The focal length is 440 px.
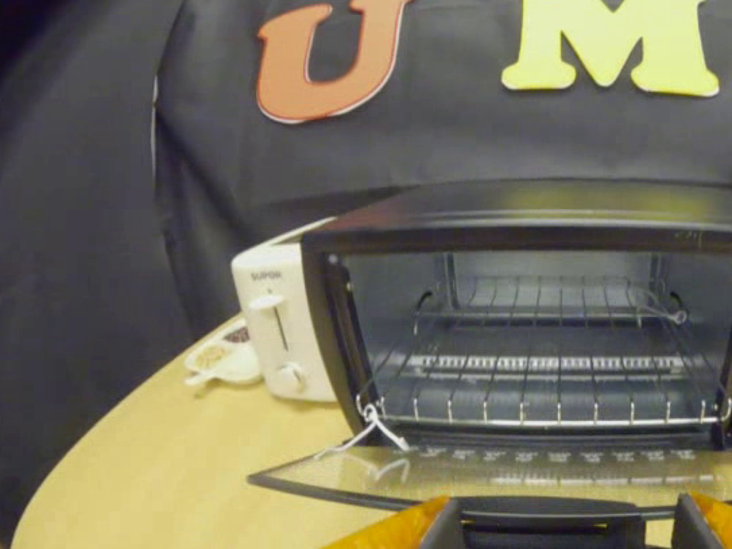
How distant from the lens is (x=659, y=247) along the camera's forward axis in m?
0.17

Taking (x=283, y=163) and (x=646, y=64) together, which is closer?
(x=646, y=64)

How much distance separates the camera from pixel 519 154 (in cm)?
59.6

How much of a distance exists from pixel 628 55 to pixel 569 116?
0.16 metres

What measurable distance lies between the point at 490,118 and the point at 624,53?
0.24 metres

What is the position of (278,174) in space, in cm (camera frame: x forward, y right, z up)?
(75.8, -17.5, 20.1)

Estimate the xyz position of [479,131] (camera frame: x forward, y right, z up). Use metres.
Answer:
(0.615, 0.149, 0.250)

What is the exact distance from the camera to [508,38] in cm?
57.3

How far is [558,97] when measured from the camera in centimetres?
56.0

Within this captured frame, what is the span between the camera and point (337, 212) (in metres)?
0.72

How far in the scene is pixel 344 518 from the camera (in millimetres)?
243

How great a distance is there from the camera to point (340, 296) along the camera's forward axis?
26.2 cm

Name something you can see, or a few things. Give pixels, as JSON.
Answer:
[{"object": "toaster oven", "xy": [576, 309]}]

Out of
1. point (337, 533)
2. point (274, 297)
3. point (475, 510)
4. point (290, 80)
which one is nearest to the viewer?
point (475, 510)

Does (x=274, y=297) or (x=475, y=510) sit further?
(x=274, y=297)

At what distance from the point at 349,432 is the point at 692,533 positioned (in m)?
0.30

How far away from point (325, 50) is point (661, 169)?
2.049 ft

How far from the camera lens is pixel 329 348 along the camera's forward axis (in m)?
0.28
